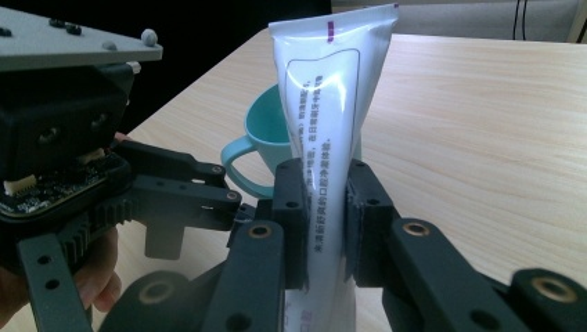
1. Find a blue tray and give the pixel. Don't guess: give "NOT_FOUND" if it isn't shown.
NOT_FOUND
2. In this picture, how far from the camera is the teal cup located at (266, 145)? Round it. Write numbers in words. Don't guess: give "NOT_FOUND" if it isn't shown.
Twenty-one centimetres
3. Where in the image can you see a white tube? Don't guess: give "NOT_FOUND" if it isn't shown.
(326, 130)
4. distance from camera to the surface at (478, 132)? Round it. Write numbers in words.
Twenty-nine centimetres
